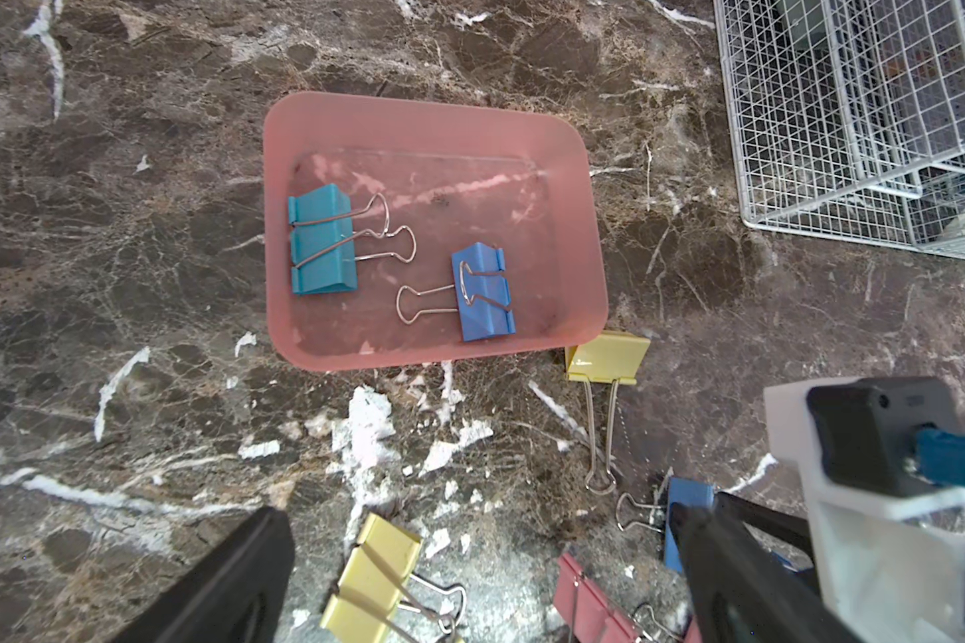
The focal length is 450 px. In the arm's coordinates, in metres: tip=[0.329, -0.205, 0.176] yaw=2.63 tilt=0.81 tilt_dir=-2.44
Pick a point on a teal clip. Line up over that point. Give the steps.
Teal clip: at (321, 241)
Where the gripper would land: (383, 460)
Error right in the image: about -0.041 m
Error up in the image: about 0.106 m
Image right, in the arm's axes = (cos(yaw), sin(yaw)) = (cos(2.63), sin(2.63)) = (-0.872, 0.490)
Image up, in the arm's axes = (-sin(yaw), cos(yaw)) = (-0.490, -0.872)
Move = error right * image right + error up * image up = -0.041 * (-0.872, 0.490) + 0.106 * (-0.490, -0.872) = (-0.016, -0.113) m
New position = tip + move = (0.329, -0.205) + (-0.016, -0.113) = (0.313, -0.318) m
Distance to move = sqrt((-0.016)^2 + (-0.113)^2) = 0.114 m
Lined up to begin with (within 0.02 m)? 0.114 >= 0.02, so no
